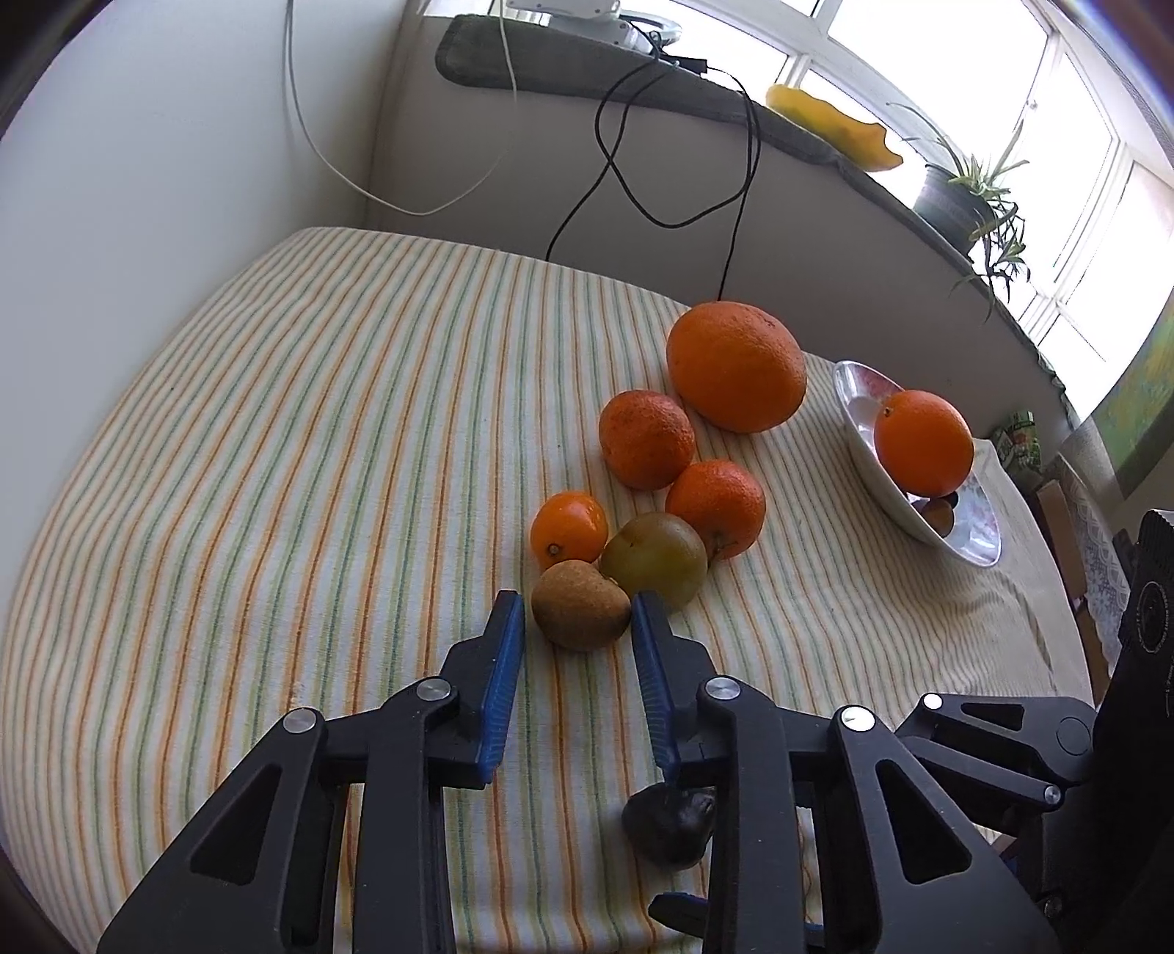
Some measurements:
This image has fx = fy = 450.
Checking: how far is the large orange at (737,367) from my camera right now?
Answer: The camera is 180 mm from the large orange at (737,367).
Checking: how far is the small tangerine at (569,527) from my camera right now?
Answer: The camera is 131 mm from the small tangerine at (569,527).
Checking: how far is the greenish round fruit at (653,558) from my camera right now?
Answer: The camera is 130 mm from the greenish round fruit at (653,558).
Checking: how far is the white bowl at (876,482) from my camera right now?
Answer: The camera is 206 mm from the white bowl at (876,482).
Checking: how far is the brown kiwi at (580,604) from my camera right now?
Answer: The camera is 113 mm from the brown kiwi at (580,604).
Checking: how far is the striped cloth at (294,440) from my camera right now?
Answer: The camera is 138 mm from the striped cloth at (294,440).
